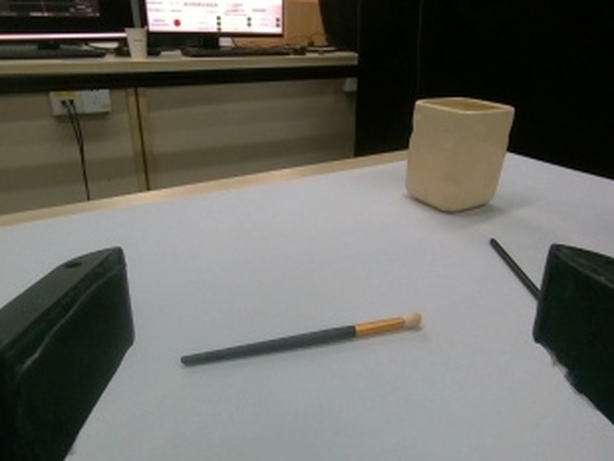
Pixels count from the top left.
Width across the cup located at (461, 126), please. roughly 9.8 cm
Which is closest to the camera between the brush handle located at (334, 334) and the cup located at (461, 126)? the brush handle
